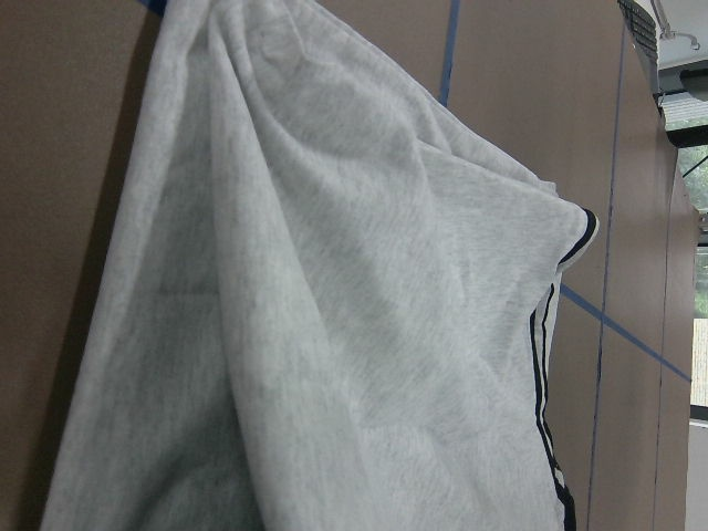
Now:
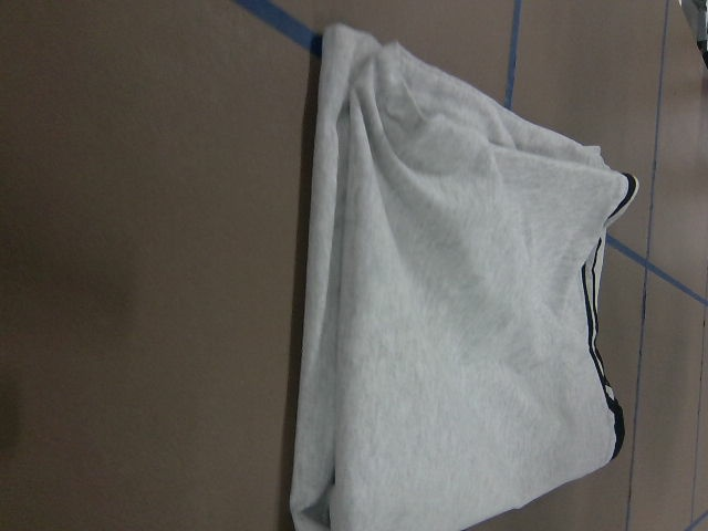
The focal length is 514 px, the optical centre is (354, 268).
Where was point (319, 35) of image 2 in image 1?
out of view
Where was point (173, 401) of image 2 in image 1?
out of view
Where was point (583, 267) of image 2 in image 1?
[532, 317]
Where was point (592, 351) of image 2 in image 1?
[540, 423]
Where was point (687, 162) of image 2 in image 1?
[643, 212]
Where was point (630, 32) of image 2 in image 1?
[589, 62]
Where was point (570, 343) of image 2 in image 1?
[513, 410]
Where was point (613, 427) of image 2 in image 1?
[562, 523]
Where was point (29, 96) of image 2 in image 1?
out of view
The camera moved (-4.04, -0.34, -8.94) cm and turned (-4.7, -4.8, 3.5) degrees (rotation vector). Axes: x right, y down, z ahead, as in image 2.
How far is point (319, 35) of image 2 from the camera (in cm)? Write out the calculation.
In image 1: out of view, so can't triangulate
Depth by eye: about 24.6 cm
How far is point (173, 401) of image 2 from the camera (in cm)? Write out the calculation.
In image 1: out of view, so can't triangulate
Depth by eye: about 19.8 cm
